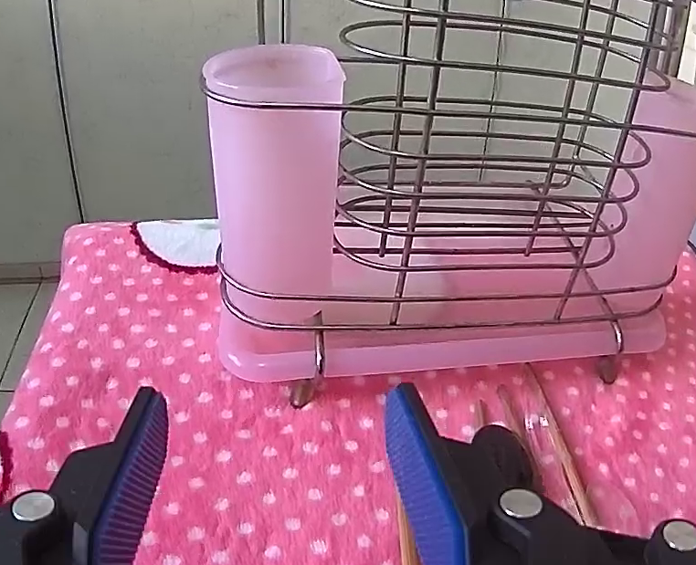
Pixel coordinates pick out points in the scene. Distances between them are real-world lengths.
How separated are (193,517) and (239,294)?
0.11 meters

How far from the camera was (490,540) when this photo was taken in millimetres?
76

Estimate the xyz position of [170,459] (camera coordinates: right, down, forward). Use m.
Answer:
(-0.085, 0.088, 0.256)

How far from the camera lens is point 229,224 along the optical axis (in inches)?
9.99

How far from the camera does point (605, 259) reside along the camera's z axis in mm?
281

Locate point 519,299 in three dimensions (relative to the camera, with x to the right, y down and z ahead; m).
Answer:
(0.096, 0.010, 0.305)

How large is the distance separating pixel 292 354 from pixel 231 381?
0.05 meters

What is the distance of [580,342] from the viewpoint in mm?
299

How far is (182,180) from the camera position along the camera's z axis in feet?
3.28

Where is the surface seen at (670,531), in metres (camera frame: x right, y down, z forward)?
(0.051, 0.039, 0.071)

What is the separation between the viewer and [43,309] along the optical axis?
1.03 m

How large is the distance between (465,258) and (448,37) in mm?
720

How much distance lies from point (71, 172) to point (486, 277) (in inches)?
34.87

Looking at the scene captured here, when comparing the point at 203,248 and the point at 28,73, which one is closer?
the point at 203,248

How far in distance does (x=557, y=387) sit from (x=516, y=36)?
82.9cm

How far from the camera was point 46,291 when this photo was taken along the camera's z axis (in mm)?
1070

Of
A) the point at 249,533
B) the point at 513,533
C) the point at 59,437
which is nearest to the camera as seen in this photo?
the point at 513,533

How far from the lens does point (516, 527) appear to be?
0.07 meters

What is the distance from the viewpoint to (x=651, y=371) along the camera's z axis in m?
0.33

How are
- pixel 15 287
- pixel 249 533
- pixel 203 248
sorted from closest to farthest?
pixel 249 533 → pixel 203 248 → pixel 15 287

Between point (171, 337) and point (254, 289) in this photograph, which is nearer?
point (254, 289)

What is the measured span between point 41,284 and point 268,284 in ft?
3.37

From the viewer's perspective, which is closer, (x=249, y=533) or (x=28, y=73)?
(x=249, y=533)
